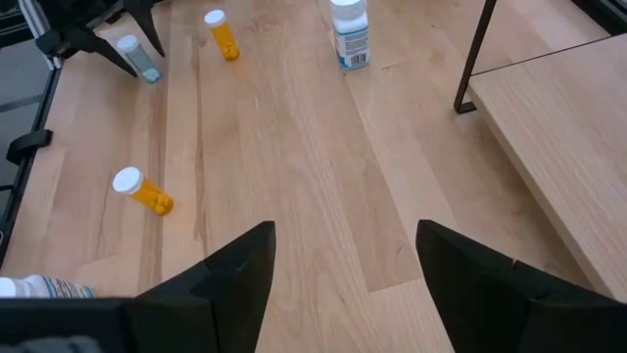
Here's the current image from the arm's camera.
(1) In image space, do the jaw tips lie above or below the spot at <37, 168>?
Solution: In the picture, the jaw tips are below the spot at <37, 168>.
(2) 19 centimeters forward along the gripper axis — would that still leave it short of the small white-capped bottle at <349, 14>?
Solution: Yes.
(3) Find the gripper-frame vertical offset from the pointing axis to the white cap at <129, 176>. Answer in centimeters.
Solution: The up/down move of the end effector in its own frame that lines it up with the white cap at <129, 176> is 4.5 centimeters down.
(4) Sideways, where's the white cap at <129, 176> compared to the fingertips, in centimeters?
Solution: Roughly 18.2 centimeters left for the white cap at <129, 176>.
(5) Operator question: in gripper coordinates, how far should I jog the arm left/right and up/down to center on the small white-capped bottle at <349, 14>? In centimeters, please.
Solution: The in-plane displacement from the gripper axis to the small white-capped bottle at <349, 14> amounts to 2.5 centimeters right and 10.2 centimeters up.
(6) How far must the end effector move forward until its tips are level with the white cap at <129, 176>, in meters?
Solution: About 0.178 meters.
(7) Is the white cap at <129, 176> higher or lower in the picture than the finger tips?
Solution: In the picture, the white cap at <129, 176> appears higher than the finger tips.
